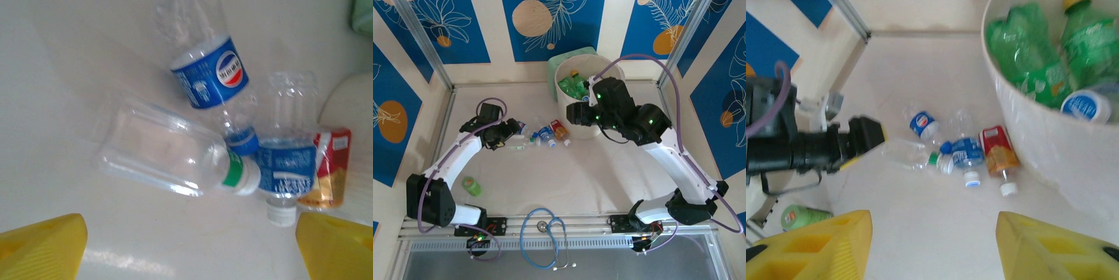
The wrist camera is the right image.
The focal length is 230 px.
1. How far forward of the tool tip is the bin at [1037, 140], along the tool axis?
11.2 centimetres.
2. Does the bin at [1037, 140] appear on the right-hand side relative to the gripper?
Yes.
